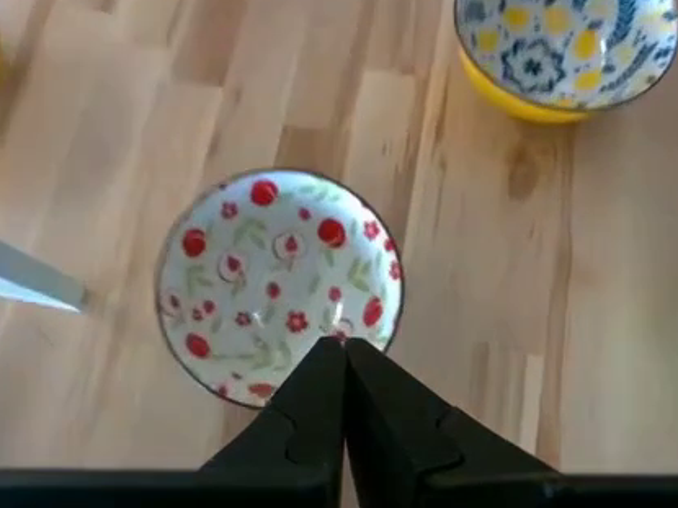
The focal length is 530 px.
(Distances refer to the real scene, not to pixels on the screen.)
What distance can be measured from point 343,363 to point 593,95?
30.5 centimetres

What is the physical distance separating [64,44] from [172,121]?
3.92 inches

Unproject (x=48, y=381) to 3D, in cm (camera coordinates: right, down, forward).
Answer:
(-16.8, 7.3, 29.0)

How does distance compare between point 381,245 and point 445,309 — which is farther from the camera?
point 445,309

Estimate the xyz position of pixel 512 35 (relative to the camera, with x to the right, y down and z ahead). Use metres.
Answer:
(0.110, -0.140, 0.352)

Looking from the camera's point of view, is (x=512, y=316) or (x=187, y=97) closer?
(x=512, y=316)

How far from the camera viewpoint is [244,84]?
0.349 meters

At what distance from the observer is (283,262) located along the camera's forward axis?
0.295 metres

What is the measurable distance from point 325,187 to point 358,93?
105 millimetres

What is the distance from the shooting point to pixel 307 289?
300 mm

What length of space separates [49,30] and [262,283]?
0.241 meters

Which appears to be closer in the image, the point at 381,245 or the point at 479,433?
the point at 479,433

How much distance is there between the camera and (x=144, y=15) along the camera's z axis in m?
0.362

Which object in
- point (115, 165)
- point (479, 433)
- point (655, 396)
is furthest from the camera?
point (115, 165)

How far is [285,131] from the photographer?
340 mm

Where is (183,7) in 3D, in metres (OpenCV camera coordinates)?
(-0.108, -0.171, 0.365)

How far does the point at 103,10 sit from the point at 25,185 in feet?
0.449

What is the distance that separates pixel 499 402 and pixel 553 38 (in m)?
0.232

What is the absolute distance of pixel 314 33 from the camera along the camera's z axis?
36.2cm

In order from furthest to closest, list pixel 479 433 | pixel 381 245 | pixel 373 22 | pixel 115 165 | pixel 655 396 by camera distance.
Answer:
pixel 373 22, pixel 115 165, pixel 655 396, pixel 381 245, pixel 479 433

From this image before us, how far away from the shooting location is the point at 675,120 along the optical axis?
1.154 ft

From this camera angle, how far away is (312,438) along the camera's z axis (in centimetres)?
6.4

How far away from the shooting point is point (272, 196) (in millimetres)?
277
